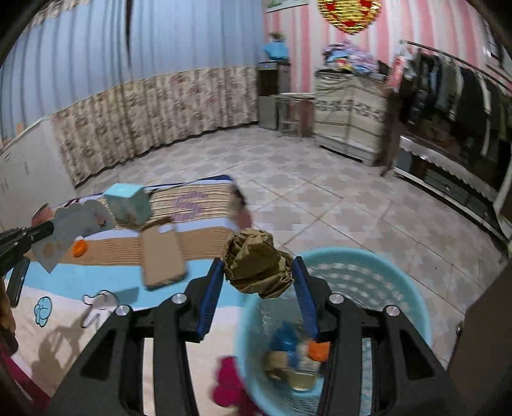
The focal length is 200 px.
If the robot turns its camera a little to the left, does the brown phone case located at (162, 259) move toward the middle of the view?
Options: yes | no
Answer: yes
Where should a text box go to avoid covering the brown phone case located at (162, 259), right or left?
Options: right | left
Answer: right
